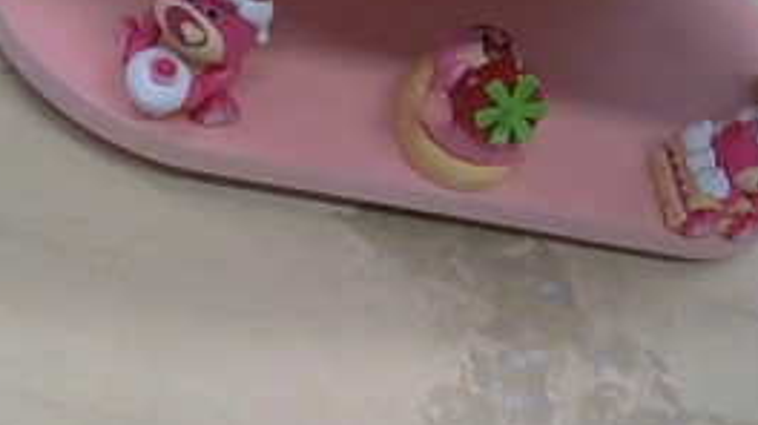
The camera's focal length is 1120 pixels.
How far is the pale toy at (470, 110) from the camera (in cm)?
41.3
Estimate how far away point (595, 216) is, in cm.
46.6
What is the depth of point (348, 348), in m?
0.426
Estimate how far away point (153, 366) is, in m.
0.390
